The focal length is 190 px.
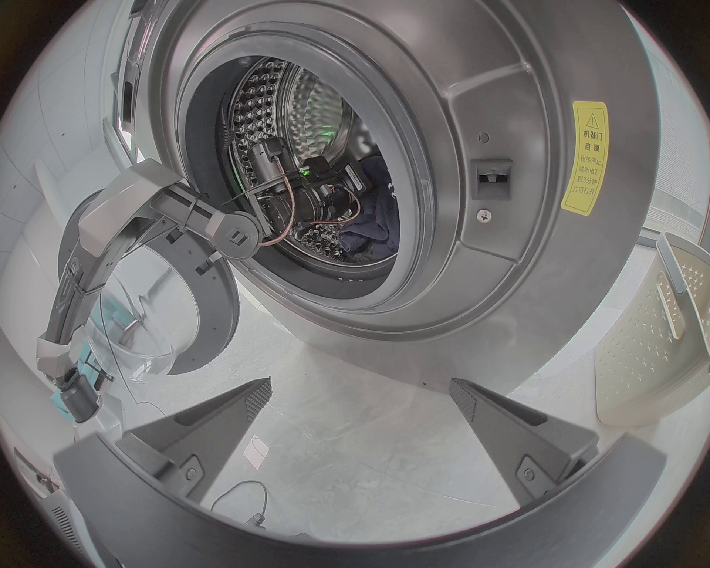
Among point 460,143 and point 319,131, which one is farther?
point 319,131

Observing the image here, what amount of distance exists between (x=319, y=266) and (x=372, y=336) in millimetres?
151

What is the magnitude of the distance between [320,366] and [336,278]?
1.245 feet

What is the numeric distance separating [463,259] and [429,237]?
2.9 centimetres

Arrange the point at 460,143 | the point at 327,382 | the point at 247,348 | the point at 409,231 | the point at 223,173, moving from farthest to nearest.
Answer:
the point at 247,348
the point at 327,382
the point at 223,173
the point at 409,231
the point at 460,143

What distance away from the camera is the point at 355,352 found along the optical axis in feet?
1.355

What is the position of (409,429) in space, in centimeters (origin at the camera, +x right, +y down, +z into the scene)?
(12.2, 33.6, 36.4)

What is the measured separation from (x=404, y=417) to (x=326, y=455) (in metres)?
0.216

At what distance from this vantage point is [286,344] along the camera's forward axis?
2.205 ft

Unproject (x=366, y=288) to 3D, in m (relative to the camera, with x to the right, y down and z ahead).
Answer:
(0.013, 0.008, 0.253)

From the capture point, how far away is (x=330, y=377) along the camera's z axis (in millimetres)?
526

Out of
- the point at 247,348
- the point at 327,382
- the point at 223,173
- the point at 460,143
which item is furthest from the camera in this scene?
the point at 247,348

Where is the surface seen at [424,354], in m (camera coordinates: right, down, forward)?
(0.097, 0.102, 0.254)

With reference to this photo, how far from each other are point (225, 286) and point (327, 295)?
0.205m

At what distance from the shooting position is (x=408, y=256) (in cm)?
14.1

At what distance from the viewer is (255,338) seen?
0.756 meters

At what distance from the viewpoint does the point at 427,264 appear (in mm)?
139

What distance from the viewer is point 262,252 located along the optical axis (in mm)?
316

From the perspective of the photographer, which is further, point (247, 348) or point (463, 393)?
point (247, 348)

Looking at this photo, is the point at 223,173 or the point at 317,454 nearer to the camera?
the point at 223,173

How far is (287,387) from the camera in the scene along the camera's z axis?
21.40 inches

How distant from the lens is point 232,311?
1.149ft

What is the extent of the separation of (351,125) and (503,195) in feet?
1.160
